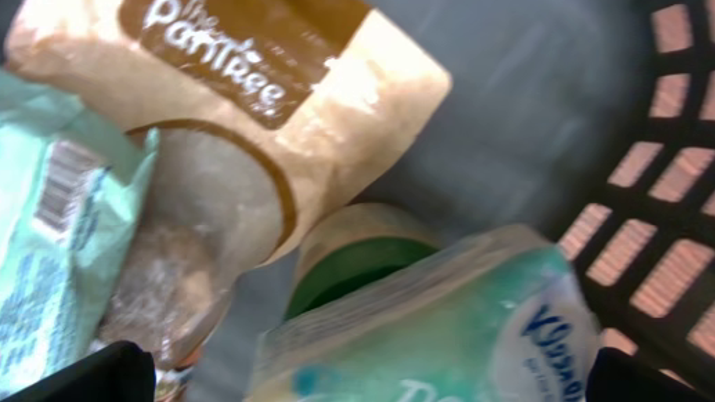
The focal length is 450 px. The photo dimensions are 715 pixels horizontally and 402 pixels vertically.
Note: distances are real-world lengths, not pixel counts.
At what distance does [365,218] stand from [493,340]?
0.264 ft

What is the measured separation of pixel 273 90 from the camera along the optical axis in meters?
0.169

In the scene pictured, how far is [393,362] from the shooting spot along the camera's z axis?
0.297ft

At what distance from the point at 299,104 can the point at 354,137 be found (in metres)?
0.025

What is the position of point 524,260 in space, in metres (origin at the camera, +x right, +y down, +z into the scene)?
(0.035, 0.012, 0.093)

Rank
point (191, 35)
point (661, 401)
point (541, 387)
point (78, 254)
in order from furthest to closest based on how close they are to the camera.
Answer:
point (191, 35) → point (78, 254) → point (541, 387) → point (661, 401)

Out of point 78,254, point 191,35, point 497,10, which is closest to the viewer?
point 78,254

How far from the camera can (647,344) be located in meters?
0.129

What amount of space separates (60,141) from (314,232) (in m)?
0.090

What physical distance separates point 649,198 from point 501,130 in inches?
2.42

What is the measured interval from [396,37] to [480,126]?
51 mm

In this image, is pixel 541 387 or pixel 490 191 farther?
pixel 490 191

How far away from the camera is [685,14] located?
0.154 m

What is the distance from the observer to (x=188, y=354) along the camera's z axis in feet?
0.592

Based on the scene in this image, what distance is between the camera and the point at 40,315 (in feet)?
0.445

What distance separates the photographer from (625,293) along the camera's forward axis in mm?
145

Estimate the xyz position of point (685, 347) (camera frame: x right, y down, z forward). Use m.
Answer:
(0.089, 0.040, 0.119)

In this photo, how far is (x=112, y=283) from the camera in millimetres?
149

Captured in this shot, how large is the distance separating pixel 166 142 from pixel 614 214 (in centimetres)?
17.0

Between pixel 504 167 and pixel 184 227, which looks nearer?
pixel 184 227

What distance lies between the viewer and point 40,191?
13.0 centimetres

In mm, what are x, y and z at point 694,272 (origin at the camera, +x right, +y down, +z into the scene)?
(99, 21, 128)

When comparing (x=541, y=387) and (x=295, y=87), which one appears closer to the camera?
(x=541, y=387)
